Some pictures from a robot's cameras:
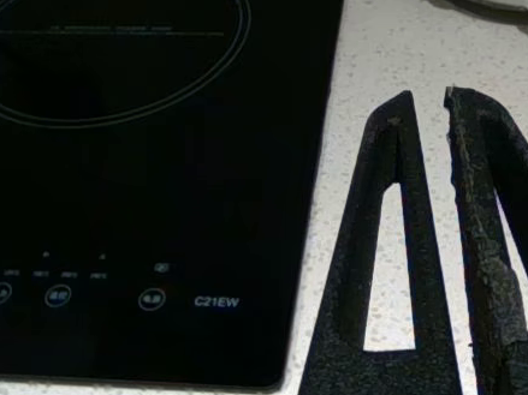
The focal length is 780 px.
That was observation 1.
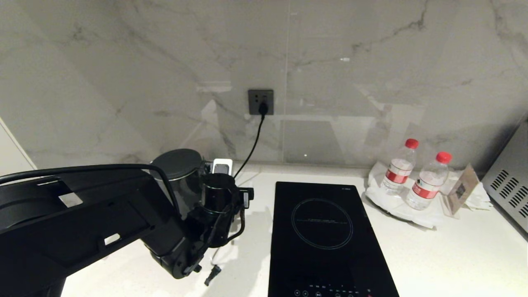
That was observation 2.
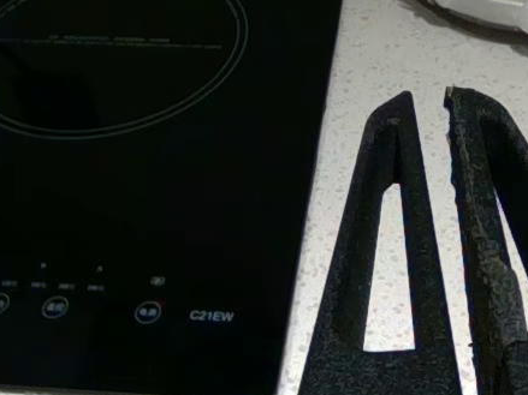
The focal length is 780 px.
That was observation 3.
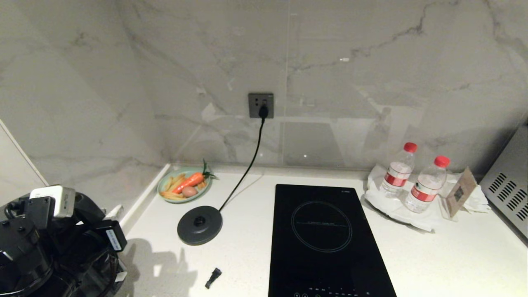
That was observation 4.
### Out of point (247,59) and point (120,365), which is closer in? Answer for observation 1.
point (120,365)

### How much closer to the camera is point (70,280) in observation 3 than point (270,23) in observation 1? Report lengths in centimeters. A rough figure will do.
10 cm

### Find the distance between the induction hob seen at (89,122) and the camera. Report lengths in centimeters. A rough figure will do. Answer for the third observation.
49 cm

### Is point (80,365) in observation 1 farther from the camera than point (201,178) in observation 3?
no

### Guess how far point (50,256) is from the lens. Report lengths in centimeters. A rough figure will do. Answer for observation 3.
43 cm

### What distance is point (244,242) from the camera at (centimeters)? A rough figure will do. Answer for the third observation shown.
42 cm

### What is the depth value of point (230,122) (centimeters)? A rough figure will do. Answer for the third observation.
48 cm

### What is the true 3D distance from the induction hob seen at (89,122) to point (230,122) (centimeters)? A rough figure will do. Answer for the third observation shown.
9 cm

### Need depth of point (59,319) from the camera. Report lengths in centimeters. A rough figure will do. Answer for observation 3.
40 cm

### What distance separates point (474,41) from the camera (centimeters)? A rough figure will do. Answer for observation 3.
51 cm

